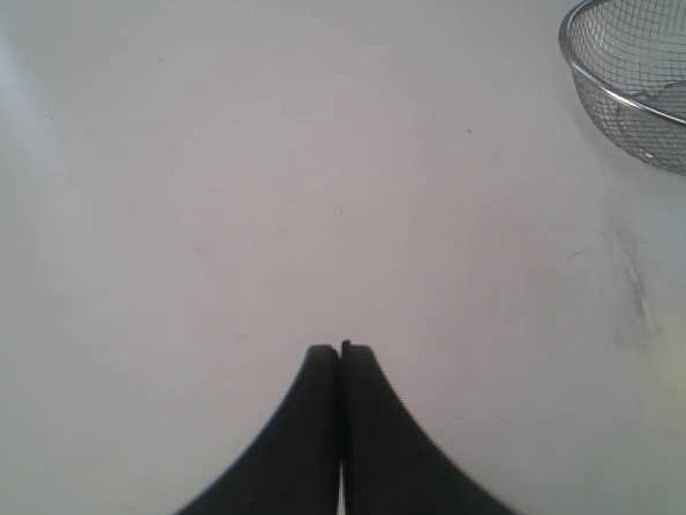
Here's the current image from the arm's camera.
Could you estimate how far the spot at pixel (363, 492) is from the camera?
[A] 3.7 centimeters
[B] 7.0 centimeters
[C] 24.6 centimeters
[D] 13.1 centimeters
B
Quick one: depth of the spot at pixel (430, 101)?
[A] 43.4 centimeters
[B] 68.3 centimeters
A
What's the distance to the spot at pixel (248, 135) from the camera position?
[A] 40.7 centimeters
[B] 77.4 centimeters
A
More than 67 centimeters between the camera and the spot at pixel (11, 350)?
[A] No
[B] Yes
A
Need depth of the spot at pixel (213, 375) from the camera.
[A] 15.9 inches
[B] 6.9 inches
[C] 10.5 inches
C
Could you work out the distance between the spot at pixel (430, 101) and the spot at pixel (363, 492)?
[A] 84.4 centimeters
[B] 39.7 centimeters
B
